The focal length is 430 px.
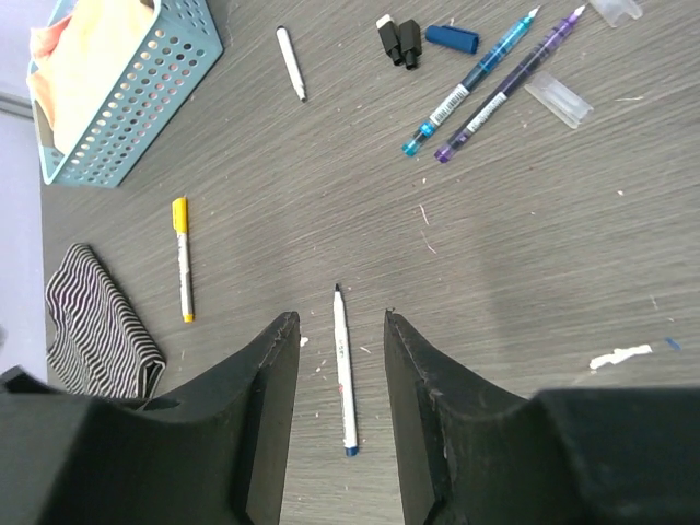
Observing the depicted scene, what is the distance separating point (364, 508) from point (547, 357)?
185mm

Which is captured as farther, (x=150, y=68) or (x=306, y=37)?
(x=150, y=68)

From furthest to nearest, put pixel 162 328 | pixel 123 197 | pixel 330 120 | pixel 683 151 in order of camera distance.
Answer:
pixel 123 197 > pixel 162 328 > pixel 330 120 > pixel 683 151

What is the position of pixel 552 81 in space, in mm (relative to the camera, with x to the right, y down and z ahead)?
(128, -114, 262)

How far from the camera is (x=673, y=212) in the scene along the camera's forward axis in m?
0.226

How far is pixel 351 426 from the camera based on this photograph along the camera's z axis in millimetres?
337

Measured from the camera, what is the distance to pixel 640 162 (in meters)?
0.235

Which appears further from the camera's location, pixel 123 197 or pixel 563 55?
pixel 123 197

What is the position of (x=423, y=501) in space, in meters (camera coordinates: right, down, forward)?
(0.014, 0.040, 0.074)

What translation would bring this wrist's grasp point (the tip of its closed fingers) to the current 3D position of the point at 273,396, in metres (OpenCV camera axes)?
(-0.014, 0.011, -0.053)

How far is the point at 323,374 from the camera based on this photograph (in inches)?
14.26

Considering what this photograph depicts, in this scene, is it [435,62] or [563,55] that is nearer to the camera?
[563,55]

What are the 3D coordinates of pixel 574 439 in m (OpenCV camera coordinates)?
(0.017, 0.013, 0.032)

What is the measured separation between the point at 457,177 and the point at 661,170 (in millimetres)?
116

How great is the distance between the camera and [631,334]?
0.768ft

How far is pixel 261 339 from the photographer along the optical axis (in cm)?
11.3

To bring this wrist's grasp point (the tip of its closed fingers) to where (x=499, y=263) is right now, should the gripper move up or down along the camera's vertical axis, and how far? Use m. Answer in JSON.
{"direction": "up", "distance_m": 0.021}

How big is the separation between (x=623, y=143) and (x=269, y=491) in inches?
10.14

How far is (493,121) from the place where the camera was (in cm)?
28.5

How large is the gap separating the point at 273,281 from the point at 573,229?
253mm

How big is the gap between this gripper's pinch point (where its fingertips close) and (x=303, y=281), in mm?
233

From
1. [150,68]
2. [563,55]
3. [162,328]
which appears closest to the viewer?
[563,55]

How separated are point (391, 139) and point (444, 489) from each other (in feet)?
0.987

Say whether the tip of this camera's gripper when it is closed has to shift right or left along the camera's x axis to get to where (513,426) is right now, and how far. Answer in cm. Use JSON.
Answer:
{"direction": "right", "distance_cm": 1.8}

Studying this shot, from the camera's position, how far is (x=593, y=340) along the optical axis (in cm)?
24.5

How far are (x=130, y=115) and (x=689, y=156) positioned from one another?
51.4 cm

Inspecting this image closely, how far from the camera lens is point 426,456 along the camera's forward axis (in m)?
0.068
